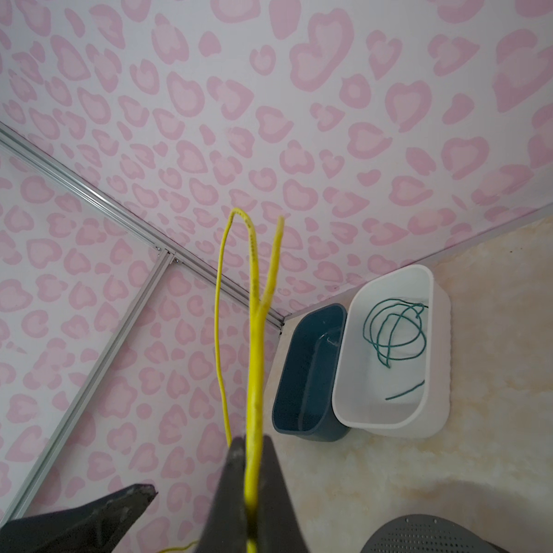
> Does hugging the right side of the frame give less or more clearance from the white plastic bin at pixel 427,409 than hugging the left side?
less
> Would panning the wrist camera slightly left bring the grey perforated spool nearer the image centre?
no
